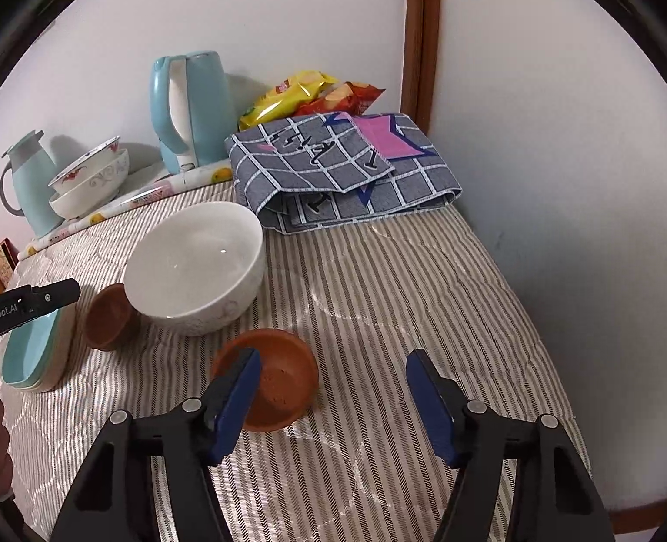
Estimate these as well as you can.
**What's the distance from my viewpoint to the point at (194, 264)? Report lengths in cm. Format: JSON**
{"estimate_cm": 22.4}

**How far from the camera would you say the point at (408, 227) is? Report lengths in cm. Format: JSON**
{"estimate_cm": 28.7}

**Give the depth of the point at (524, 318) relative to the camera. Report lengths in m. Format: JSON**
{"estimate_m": 0.207}

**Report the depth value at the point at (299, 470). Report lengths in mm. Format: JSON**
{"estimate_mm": 136}

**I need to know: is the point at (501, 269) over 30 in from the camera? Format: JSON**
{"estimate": false}

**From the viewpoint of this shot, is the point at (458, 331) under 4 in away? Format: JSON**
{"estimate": false}

